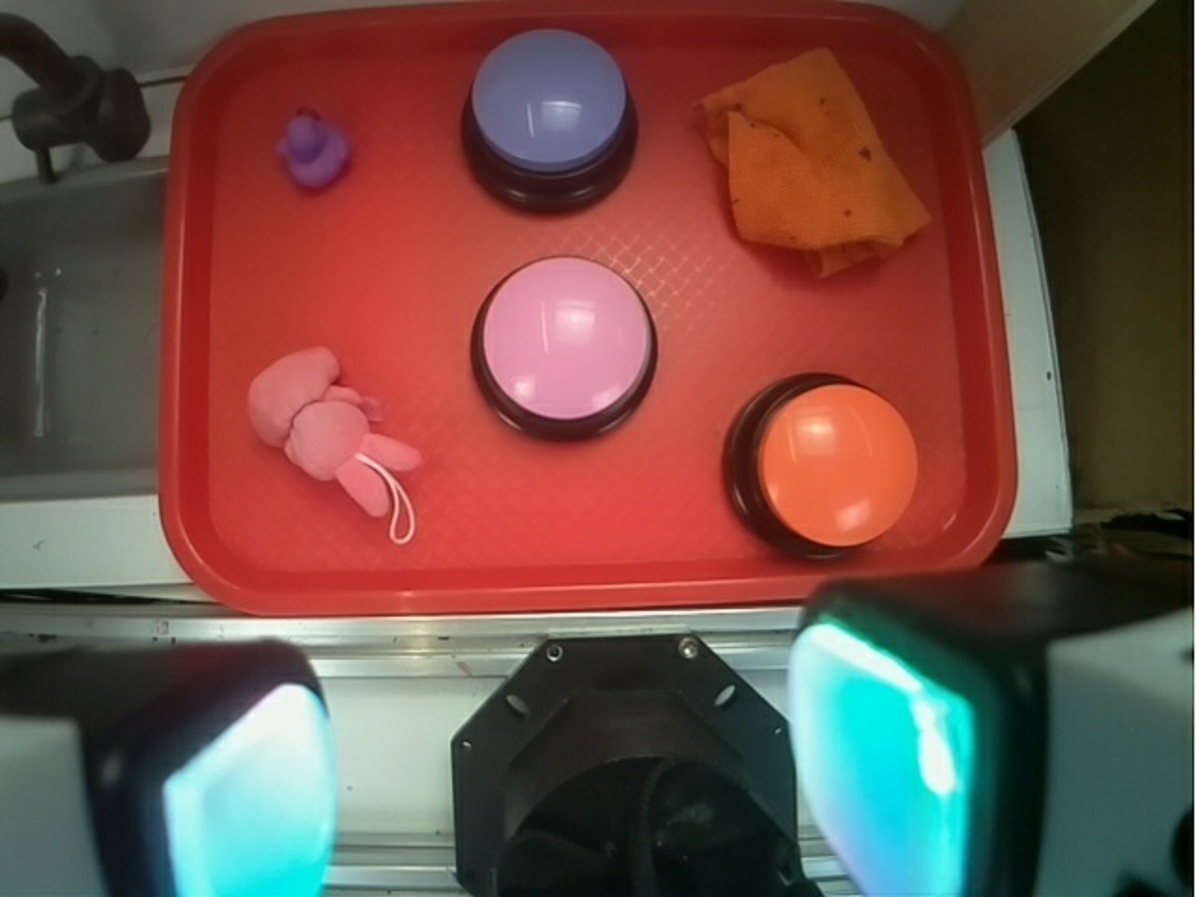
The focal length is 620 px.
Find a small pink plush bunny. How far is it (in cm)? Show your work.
Location: (324, 428)
Opposite edges: (269, 367), (414, 512)
Apparent size = sqrt((414 - 269)**2 + (512 - 367)**2) = 205 px
Real size ~ 8.9 cm
Distance from the camera = focal length * real size / apparent size = 620 * 8.9 / 205 = 26.9 cm
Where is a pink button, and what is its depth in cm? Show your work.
Location: (563, 339)
Opposite edges: (563, 258), (563, 438)
Apparent size = 438 - 258 = 180 px
Real size ~ 7.8 cm
Distance from the camera = focal length * real size / apparent size = 620 * 7.8 / 180 = 26.9 cm
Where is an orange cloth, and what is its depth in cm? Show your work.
Location: (813, 167)
Opposite edges: (763, 71), (853, 264)
Apparent size = sqrt((853 - 763)**2 + (264 - 71)**2) = 213 px
Real size ~ 10.0 cm
Distance from the camera = focal length * real size / apparent size = 620 * 10.0 / 213 = 29.1 cm
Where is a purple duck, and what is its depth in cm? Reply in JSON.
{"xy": [314, 150], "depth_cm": 28.2}
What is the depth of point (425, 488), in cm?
28.9
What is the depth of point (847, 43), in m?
0.307
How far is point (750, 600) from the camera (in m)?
0.283
